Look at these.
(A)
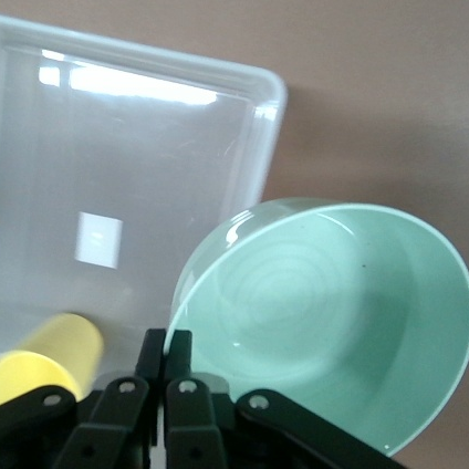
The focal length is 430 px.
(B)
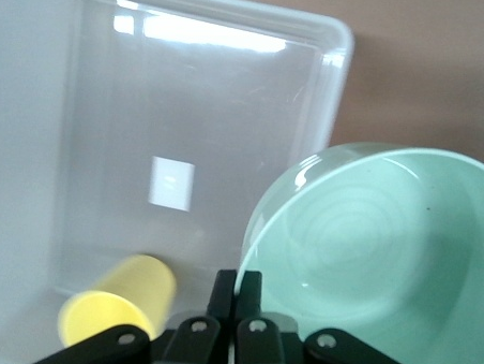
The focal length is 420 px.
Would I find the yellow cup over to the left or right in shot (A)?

left

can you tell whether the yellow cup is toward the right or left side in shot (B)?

left

